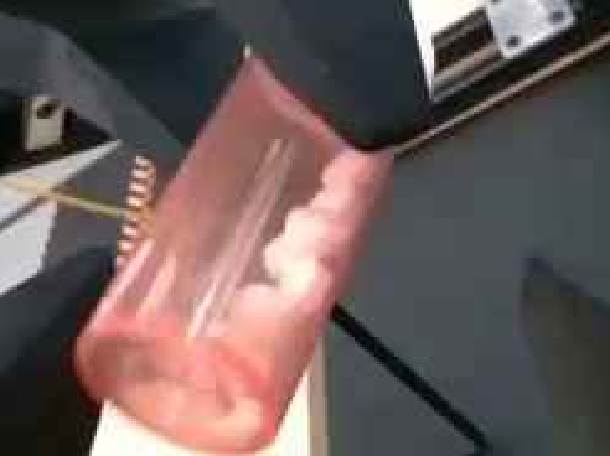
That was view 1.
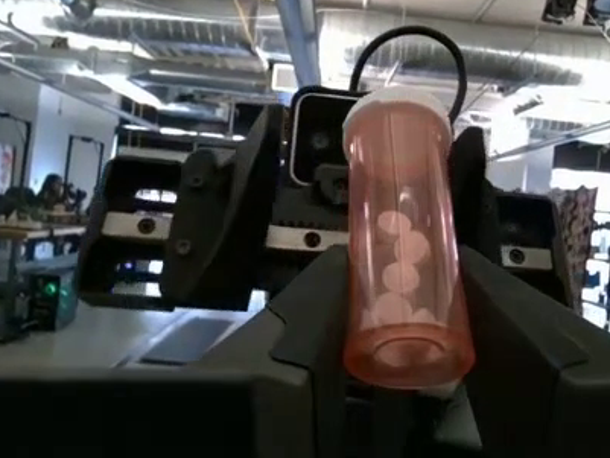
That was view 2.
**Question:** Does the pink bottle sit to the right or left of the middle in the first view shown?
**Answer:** left

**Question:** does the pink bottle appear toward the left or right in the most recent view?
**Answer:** right

